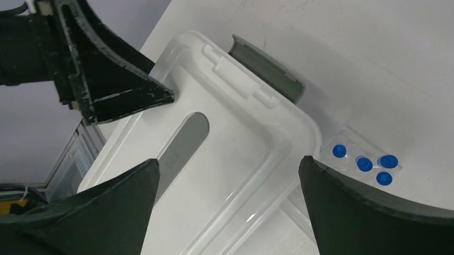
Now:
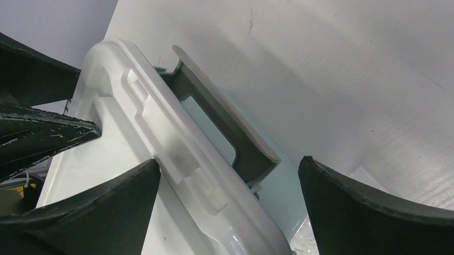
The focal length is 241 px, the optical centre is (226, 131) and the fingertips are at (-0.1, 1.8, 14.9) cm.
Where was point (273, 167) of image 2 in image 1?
[302, 92]
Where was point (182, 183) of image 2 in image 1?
[248, 98]
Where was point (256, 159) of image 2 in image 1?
[291, 88]
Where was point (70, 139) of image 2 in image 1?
[157, 99]
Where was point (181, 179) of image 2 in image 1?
[247, 98]
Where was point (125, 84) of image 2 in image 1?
[203, 53]
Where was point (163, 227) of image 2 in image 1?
[234, 132]
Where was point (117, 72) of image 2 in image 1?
[198, 45]
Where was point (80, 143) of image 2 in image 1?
[161, 104]
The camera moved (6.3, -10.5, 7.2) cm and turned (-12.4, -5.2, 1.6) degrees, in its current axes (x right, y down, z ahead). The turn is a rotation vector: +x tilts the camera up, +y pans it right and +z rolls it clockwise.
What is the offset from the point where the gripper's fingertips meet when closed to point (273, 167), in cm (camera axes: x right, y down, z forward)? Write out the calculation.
Same point in image 1: (302, 92)
Lens distortion: small
With the camera's turn undone = (302, 92) rotated by (12.4, 5.2, -1.6) degrees = (331, 30)
Disparity in y = 30 - 167 = -137 px
Pixels from centre = 30 - 131 = -101 px
Depth = (focal length * move down - pixels from centre * move ahead) / disparity = (241 * (-10.5) - (-101) * 7.2) / (-137) = (-2530.5 - (-727.2)) / (-137) = -1803.3 / (-137) = 13.2 cm
Right of the camera = (x - centre x) * depth / focal length = (273 - 226) * 13.2 / 241 = 2.6 cm
Down from the camera = (y - centre y) * depth / focal length = (167 - 131) * 13.2 / 241 = 2.0 cm
Offset = (right, down, depth) - fingertips = (2.6, 2.0, 13.2) - (-0.1, 1.8, 14.9) = (2.7, 0.2, -1.7) cm
Is that point where the fingertips would close? maybe
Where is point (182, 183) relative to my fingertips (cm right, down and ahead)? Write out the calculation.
Same point in image 1: (248, 98)
Lens distortion: small
With the camera's turn undone = (248, 98) rotated by (12.4, 5.2, -1.6) degrees = (271, 41)
Disparity in y = 41 - 183 = -142 px
Pixels from centre = 41 - 131 = -90 px
Depth = (focal length * move down - pixels from centre * move ahead) / disparity = (241 * (-10.5) - (-90) * 7.2) / (-142) = (-2530.5 - (-648)) / (-142) = -1882.5 / (-142) = 13.3 cm
Right of the camera = (x - centre x) * depth / focal length = (182 - 226) * 13.3 / 241 = -2.4 cm
Down from the camera = (y - centre y) * depth / focal length = (183 - 131) * 13.3 / 241 = 2.9 cm
Offset = (right, down, depth) - fingertips = (-2.4, 2.9, 13.3) - (-0.1, 1.8, 14.9) = (-2.3, 1.1, -1.6) cm
Is that point where the fingertips would close? maybe
